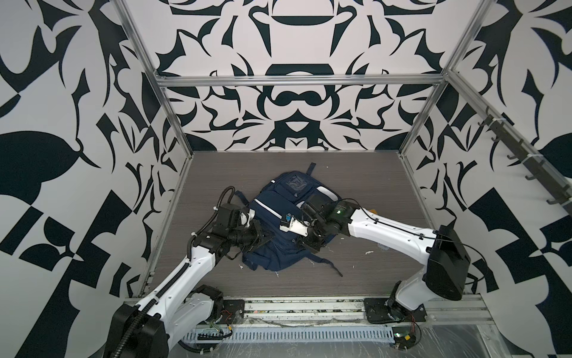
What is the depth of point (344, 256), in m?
0.88
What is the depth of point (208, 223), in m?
0.65
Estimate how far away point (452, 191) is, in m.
0.92
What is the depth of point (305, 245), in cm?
68.5
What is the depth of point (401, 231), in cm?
49.3
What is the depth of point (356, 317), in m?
0.75
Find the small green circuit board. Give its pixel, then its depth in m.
(404, 337), 0.716 m
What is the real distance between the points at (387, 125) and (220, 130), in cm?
86.5
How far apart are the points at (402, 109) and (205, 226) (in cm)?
102.9
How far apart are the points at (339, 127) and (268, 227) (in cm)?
67.3
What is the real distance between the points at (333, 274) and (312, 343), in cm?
22.8
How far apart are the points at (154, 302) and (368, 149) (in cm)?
119.3
